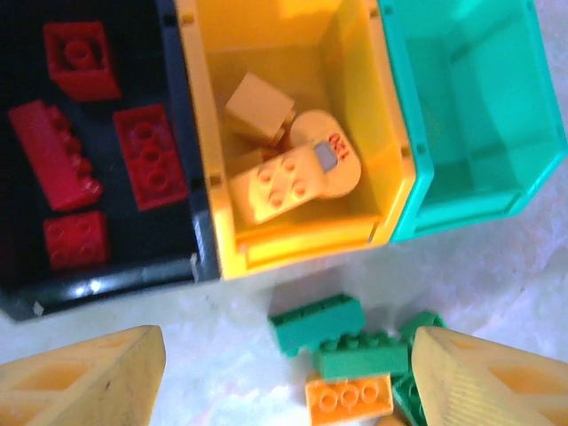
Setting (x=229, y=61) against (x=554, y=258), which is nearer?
(x=229, y=61)

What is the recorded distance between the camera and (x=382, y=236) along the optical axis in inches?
9.62

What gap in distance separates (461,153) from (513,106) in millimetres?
57

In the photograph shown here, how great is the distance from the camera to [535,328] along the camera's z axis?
1.029ft

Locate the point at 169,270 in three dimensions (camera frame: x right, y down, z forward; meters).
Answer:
(-0.069, 0.035, 0.210)

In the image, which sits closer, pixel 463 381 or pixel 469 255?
pixel 463 381

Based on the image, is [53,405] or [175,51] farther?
[175,51]

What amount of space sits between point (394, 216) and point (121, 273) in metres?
0.174

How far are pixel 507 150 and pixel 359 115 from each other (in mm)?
129

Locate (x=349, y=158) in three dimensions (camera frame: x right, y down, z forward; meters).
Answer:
(0.046, -0.038, 0.247)

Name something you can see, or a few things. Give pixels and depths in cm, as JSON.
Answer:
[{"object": "green bin", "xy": [470, 106], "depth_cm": 29.6}, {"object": "orange-yellow bin", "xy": [302, 244], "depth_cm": 23.0}, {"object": "black bin", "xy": [98, 280], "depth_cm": 19.9}]

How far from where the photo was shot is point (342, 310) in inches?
9.54

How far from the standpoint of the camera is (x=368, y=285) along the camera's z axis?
0.281 m

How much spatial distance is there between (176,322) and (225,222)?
10.5cm

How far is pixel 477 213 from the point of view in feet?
0.876

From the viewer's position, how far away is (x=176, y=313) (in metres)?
0.248

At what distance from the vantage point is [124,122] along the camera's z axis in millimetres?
228

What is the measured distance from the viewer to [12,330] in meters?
0.225
